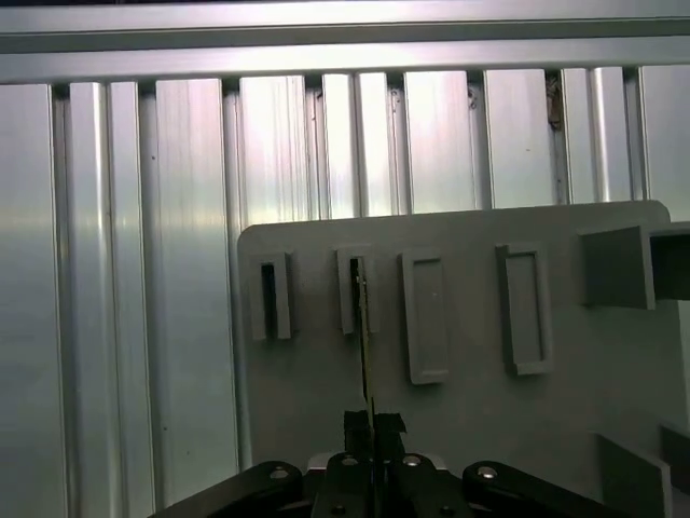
The table located at 130,271 lies at a distance from the surface at 279,21 of about 13.9 cm.
The estimated depth of the surface at 146,357 from the camera is 19.8 cm.
Measured point to point, the surface at 341,352 and the surface at 437,391 are 4.7 cm apart.
The table located at 130,271 sits 20.0 cm from the camera.
The distance from the camera to the surface at 437,391 comes out to 19.4 cm.
Measured from the camera, the surface at 341,352 is 19.3 cm away.
The surface at 322,116 and the surface at 679,323 sit about 19.9 cm from each other.
In this image, the depth of the surface at 322,116 is roughly 21.1 cm.
